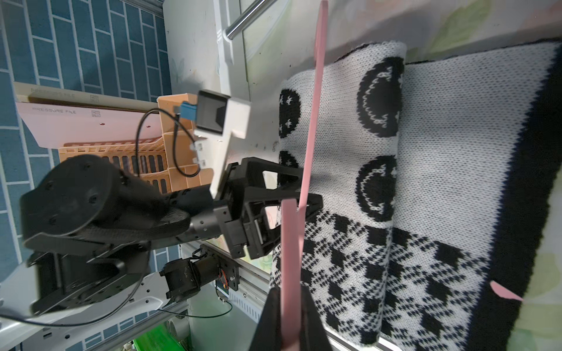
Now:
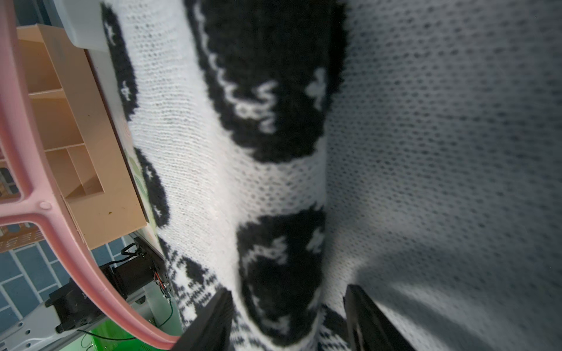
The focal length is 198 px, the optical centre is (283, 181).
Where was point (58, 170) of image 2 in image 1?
[175, 179]
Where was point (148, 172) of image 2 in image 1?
[288, 162]
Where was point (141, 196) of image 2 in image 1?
hidden
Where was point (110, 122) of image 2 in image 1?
hidden
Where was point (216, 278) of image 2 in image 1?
[330, 213]
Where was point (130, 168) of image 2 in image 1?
hidden
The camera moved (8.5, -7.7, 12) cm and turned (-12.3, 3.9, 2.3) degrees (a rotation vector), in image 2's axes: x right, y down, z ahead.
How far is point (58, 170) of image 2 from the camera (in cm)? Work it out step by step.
Same point in image 1: (175, 179)
Lens distortion: small
With the camera's turn undone = (175, 179) rotated by (12.3, -3.9, -2.3) degrees = (153, 140)
Disparity in x = 153 − 58 = 95 px
Pixels from centre = 153 − 283 = -130 px
Depth = (focal length × move right − pixels from centre × move ahead) ÷ disparity = (198 × 8.5 − (-130) × 12) ÷ 95 = (1683 − (-1560)) ÷ 95 = 3243 ÷ 95 = 34.1 cm
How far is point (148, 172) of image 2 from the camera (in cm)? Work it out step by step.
Same point in image 1: (288, 162)
Lens distortion: small
With the camera's turn undone = (288, 162) rotated by (12.3, -3.9, -2.3) degrees = (273, 118)
Disparity in x = 273 − 148 = 125 px
Pixels from centre = 273 − 283 = -10 px
Depth = (focal length × move right − pixels from centre × move ahead) ÷ disparity = (198 × 8.5 − (-10) × 12) ÷ 125 = (1683 − (-120)) ÷ 125 = 1803 ÷ 125 = 14.4 cm
